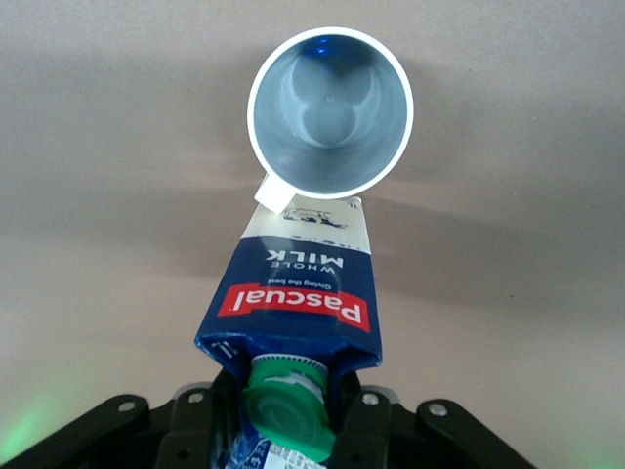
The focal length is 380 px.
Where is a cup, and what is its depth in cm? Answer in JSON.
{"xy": [330, 109], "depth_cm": 27.3}
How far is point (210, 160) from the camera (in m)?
0.295
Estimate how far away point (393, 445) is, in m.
0.106
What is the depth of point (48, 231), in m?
0.329
